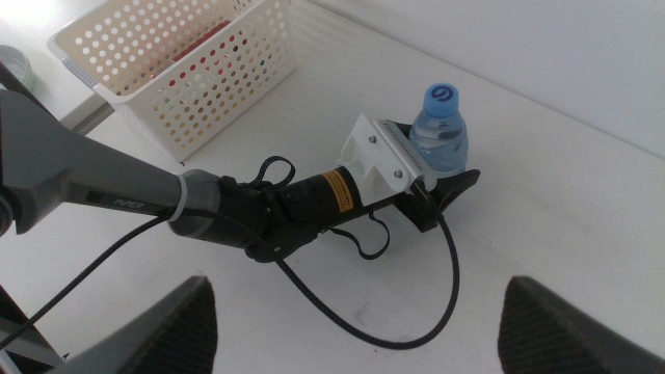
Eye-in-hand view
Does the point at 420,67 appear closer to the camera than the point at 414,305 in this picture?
No.
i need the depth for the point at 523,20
Roughly 56.0 cm.
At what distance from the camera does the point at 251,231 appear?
Roughly 39.0 cm.
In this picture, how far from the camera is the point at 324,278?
Roughly 52.3 cm.
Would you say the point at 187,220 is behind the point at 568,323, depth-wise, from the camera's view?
Yes.
